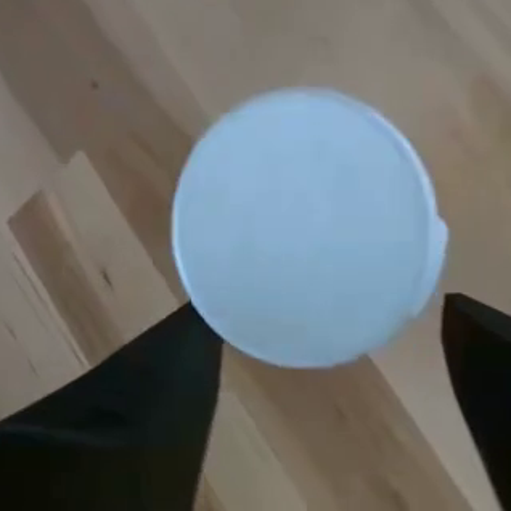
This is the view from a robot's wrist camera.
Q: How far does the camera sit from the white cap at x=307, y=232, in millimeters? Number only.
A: 81
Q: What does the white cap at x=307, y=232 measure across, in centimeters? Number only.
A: 4
